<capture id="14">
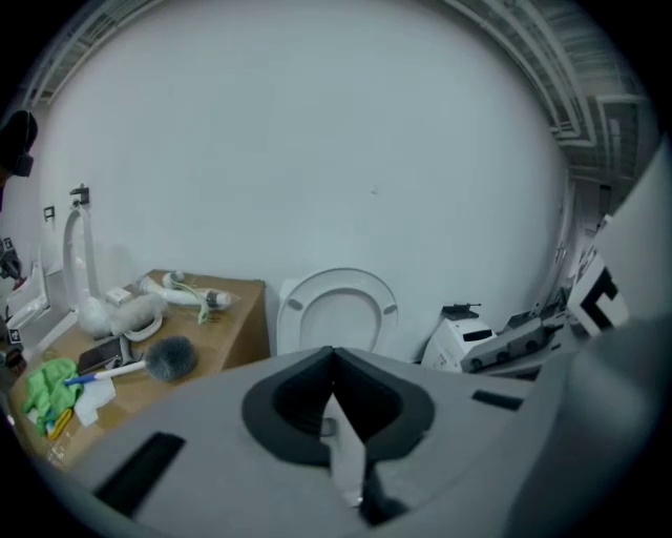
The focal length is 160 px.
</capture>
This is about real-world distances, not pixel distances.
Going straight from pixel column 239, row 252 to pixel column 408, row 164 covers 727 mm.
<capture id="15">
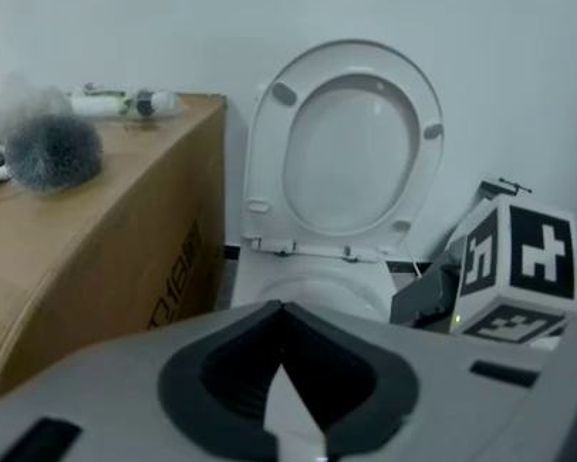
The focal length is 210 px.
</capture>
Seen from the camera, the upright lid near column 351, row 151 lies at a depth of 342 mm.
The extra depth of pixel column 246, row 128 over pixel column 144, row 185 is 321 mm.
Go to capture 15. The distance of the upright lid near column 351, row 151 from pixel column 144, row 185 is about 314 mm.
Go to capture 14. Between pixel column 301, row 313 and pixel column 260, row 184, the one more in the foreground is pixel column 301, row 313.
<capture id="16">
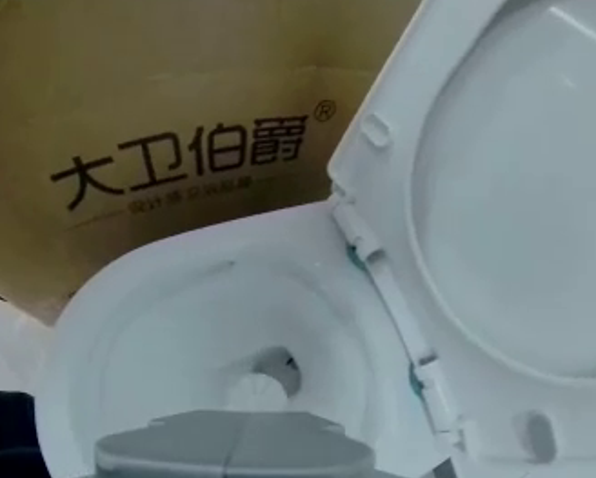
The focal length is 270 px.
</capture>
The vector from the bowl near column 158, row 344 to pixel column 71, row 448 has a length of 178 mm.
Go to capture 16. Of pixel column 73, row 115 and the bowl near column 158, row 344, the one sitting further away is the bowl near column 158, row 344.
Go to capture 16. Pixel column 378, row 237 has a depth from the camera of 304 mm.
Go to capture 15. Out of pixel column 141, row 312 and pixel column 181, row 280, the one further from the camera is pixel column 181, row 280.
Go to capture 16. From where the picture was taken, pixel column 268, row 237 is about 334 mm away.
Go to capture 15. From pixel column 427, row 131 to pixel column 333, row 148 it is 170 mm.
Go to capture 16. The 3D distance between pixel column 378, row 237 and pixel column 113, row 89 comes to 312 mm.
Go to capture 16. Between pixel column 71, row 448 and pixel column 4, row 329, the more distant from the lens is pixel column 4, row 329.
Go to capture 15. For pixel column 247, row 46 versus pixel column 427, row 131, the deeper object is pixel column 247, row 46.
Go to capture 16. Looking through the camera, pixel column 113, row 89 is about 238 mm away.
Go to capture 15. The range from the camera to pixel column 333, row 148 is 339 mm.
